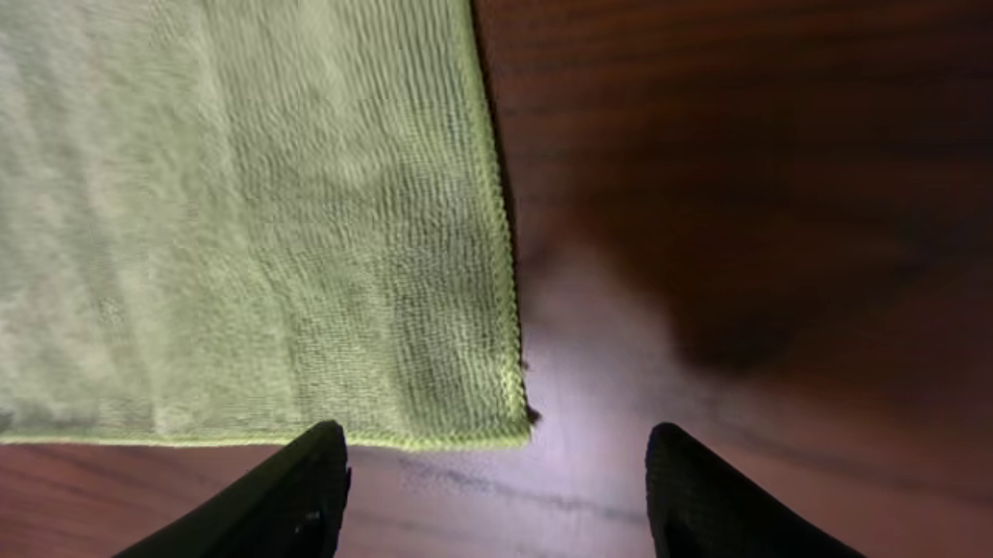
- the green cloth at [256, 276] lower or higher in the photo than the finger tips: Higher.
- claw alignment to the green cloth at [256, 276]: Left 6 centimeters and up 1 centimeter.
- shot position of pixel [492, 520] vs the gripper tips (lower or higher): Lower.
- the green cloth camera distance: 14 centimeters.
